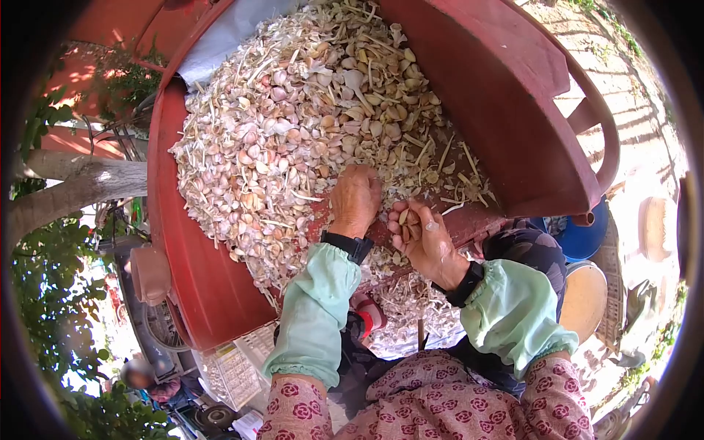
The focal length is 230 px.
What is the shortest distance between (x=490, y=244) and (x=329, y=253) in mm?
365

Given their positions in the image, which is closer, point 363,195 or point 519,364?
point 519,364

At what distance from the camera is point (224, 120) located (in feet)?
1.033

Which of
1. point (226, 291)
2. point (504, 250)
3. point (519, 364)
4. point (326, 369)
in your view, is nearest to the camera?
point (519, 364)

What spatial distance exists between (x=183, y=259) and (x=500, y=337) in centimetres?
56.7

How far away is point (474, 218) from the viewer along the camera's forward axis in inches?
13.12

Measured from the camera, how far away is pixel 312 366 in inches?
9.78

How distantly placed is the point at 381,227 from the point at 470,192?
0.169 meters

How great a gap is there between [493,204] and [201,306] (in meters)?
0.565

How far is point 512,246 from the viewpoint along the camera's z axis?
0.294 metres

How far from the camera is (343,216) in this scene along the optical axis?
34.0 cm

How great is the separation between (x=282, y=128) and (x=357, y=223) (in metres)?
0.214

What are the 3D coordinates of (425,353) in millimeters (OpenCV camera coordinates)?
(162, 271, 417)

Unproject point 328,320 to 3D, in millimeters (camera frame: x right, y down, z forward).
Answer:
(-30, 124, 290)

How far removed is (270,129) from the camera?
36.1 cm

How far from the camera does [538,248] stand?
244mm

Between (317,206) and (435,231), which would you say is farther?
(317,206)

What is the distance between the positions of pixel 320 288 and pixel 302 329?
0.197ft

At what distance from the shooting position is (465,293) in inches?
10.43

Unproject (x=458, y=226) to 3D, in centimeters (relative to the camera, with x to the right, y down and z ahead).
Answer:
(18.0, -0.4, 34.6)

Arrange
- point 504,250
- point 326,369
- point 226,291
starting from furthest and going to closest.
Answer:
point 226,291 > point 504,250 > point 326,369

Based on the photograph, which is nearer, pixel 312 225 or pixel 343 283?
pixel 343 283

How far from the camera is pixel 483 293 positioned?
0.782 ft
